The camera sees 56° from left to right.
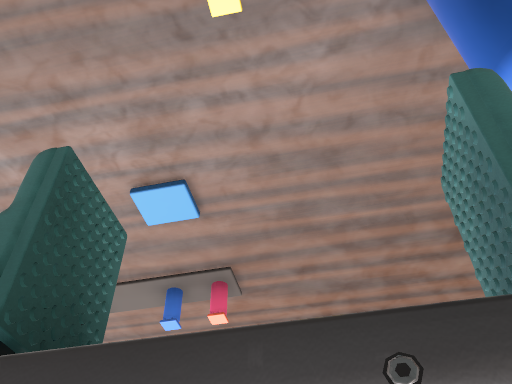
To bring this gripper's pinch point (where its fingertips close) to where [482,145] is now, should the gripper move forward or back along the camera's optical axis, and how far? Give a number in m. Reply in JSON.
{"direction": "back", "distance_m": 0.035}

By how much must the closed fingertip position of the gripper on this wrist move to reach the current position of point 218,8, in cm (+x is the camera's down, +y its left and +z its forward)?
(-15.3, 3.5, 28.8)

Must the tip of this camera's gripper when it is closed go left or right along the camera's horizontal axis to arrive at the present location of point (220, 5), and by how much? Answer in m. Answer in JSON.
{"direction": "left", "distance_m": 0.033}

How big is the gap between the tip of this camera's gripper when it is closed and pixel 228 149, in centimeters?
48.8

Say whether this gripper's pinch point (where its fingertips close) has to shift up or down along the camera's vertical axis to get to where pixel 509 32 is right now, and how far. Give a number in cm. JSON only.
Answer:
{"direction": "up", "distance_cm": 9.7}

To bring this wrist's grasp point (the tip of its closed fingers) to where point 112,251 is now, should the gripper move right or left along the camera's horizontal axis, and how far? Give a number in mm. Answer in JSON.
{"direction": "left", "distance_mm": 43}

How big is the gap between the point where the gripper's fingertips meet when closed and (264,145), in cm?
48.3

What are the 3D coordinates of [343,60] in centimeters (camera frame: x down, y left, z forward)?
(-14.5, -9.6, 52.8)

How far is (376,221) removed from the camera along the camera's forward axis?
717mm

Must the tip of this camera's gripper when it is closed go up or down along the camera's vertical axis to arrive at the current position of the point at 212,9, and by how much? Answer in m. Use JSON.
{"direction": "up", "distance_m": 0.152}

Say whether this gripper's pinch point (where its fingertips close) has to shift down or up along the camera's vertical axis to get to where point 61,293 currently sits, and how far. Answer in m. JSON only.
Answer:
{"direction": "down", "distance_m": 0.030}

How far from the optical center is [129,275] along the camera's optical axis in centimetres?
80.6

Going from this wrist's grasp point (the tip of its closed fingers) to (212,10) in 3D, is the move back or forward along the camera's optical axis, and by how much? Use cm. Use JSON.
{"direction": "forward", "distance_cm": 28.9}

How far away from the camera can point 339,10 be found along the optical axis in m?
0.488

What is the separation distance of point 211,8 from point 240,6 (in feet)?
0.083

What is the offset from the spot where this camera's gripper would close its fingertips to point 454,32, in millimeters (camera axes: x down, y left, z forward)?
(-119, -155, 248)

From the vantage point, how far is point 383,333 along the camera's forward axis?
2.49 inches

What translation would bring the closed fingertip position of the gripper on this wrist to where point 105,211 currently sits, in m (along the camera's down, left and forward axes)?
(0.013, 0.045, 0.007)

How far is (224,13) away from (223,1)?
0.42 inches
